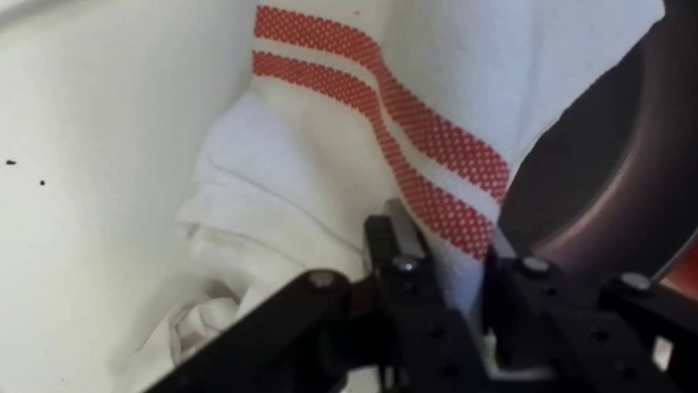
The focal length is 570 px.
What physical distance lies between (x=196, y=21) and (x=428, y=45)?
0.717ft

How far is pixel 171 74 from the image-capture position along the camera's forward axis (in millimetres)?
327

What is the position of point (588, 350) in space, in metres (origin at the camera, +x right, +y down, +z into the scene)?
(0.040, 0.025, 0.098)

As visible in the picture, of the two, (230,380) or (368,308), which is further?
(368,308)

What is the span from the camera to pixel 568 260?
37.3 cm

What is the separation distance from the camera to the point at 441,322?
0.335ft

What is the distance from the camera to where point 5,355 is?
14.72 inches

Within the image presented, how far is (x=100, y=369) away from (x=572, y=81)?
14.40 inches

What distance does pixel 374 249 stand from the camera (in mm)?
145

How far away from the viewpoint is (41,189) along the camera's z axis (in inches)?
13.19

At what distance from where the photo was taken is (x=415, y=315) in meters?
0.104

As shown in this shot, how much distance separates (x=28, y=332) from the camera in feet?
1.216

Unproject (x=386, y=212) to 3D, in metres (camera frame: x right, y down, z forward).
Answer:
(0.011, 0.004, 0.163)

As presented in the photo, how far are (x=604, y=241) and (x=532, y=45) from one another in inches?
10.09

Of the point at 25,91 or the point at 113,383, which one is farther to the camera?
the point at 113,383

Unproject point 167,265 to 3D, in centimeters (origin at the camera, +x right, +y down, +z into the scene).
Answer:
(-11.8, 4.5, 37.2)

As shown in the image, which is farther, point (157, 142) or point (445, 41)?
point (157, 142)

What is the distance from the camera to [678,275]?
0.402m

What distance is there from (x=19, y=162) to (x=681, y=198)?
1.256 feet

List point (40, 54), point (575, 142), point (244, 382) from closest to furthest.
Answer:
point (244, 382)
point (40, 54)
point (575, 142)

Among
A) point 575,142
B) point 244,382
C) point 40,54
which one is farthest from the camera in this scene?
point 575,142

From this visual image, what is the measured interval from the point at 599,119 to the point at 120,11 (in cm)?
29.6

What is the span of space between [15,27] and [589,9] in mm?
286
